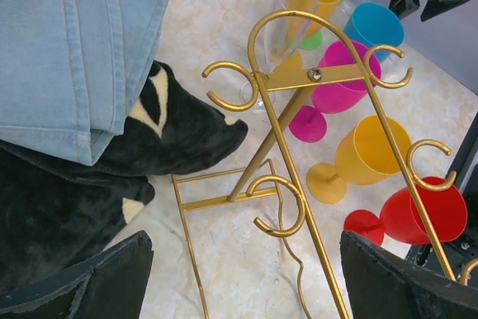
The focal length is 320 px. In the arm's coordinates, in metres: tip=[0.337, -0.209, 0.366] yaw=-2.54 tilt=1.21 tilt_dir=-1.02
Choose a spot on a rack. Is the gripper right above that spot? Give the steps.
Rack: pixel (303, 82)
Where the gripper would land: (216, 288)
Gap right in the picture: about 0.037 m
Gap up in the picture: about 0.105 m
Picture right, in the arm's axes = (cos(yaw), sin(yaw)) = (cos(-2.54), sin(-2.54)) = (-0.824, -0.566)
Picture up, in the arm's axes = (-sin(yaw), cos(yaw)) = (0.566, -0.824)
Move = gap right * picture right + gap up * picture up = 0.037 * (-0.824, -0.566) + 0.105 * (0.566, -0.824) = (0.029, -0.107) m
Goal = tip + move = (0.337, -0.209) + (0.029, -0.107) = (0.366, -0.316) m
Length of the move = sqrt(0.029^2 + (-0.107)^2) = 0.111 m
Lined up (within 0.02 m)? 0.111 >= 0.02, so no
